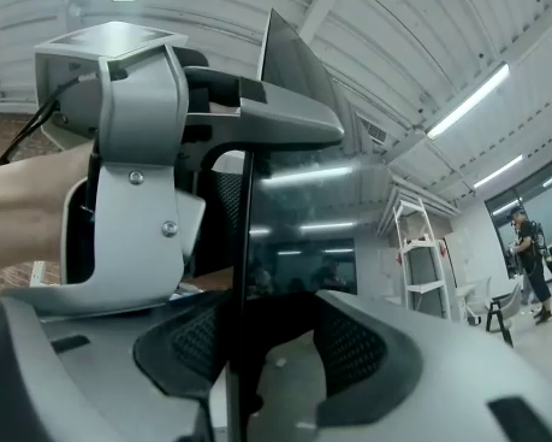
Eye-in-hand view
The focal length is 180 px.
distance pixel (x=413, y=122) and pixel (x=415, y=116)
Answer in cm. Reply in plain English.

Measured in 3D, the distance from pixel (x=413, y=122) to pixel (x=415, y=116) is 10 centimeters.

Pixel (x=413, y=122) vs pixel (x=369, y=56), which is nearer the lens? Reply in plain English.

Of pixel (x=413, y=122) and pixel (x=369, y=56), the one in front from the camera's view is pixel (x=369, y=56).

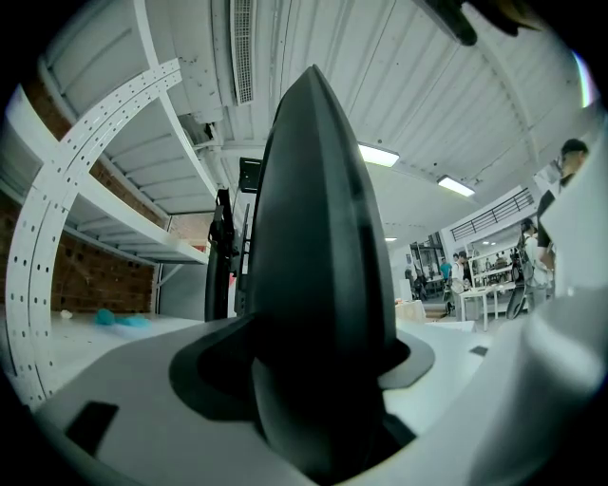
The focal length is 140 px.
distance pixel (x=193, y=153) and pixel (x=399, y=313)
Answer in cm. Reply in plain English.

Measured in 3D, the distance from pixel (x=193, y=153) to pixel (x=399, y=313) is 339 centimeters.

Pixel (x=399, y=313) vs pixel (x=183, y=204), which is nearer the lens? Reply in plain English.

Of pixel (x=399, y=313) and pixel (x=183, y=204), the one in front from the camera's view is pixel (x=183, y=204).

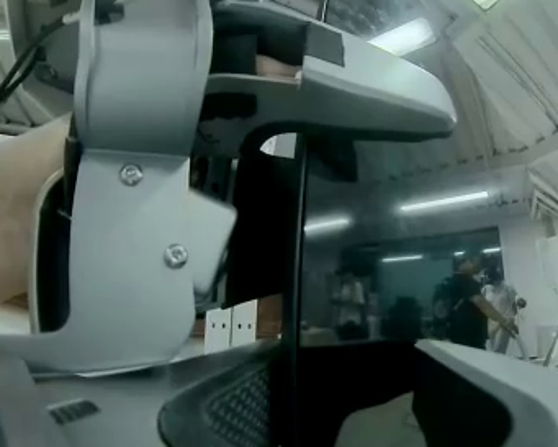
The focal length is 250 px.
distance pixel (x=454, y=13) and pixel (x=486, y=35)
Answer in cm. Reply in plain English.

Measured in 3D, the distance from pixel (x=454, y=13) to pixel (x=486, y=35) is 33 centimeters.

Pixel (x=486, y=35) vs pixel (x=221, y=325), which is nearer the lens? Reply in plain English.

Of pixel (x=486, y=35) and pixel (x=221, y=325), the one in front from the camera's view is pixel (x=221, y=325).

